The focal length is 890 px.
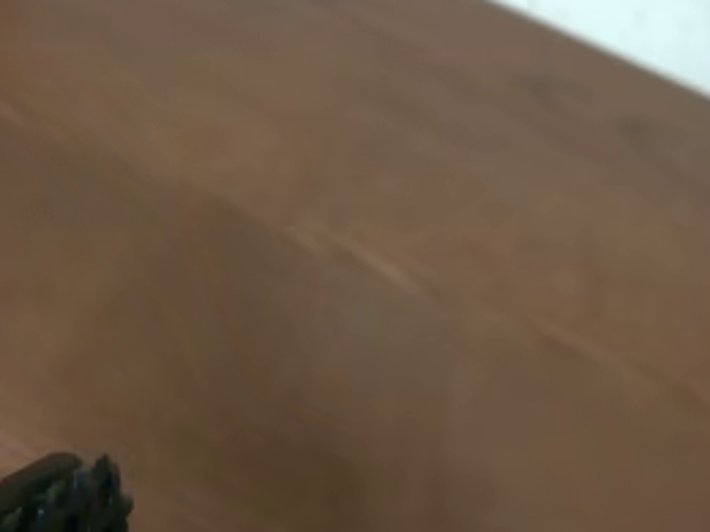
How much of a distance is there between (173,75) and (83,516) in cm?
53.2

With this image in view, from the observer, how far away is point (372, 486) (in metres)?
0.438

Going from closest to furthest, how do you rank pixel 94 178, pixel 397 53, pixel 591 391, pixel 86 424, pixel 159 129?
pixel 86 424 < pixel 591 391 < pixel 94 178 < pixel 159 129 < pixel 397 53

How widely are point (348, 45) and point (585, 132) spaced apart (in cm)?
19.2

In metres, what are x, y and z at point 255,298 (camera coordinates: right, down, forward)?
(-0.050, 0.017, 0.498)

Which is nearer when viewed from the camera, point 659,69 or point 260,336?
point 260,336

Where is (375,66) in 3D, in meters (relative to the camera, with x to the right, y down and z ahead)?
(0.016, -0.147, 0.657)

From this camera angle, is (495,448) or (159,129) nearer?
(495,448)

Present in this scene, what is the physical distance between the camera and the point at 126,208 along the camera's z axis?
0.524 m

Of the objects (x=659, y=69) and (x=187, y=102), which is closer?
(x=187, y=102)

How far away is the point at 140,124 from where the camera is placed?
1.866ft

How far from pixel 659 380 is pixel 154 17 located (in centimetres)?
41.9

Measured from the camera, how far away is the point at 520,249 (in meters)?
0.564

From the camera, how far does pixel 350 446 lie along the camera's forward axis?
45.0 cm

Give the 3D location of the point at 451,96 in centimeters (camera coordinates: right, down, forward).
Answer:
(7.3, -12.6, 65.5)

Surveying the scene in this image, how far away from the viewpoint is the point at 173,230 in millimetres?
520

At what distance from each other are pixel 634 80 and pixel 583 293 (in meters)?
0.267

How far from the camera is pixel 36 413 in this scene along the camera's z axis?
435mm

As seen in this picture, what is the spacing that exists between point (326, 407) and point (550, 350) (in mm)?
137

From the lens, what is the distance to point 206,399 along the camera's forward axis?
454 millimetres

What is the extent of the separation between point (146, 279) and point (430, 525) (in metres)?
0.194

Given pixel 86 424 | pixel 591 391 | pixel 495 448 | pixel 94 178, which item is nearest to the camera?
pixel 86 424

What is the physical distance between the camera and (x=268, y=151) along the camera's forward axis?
577 mm
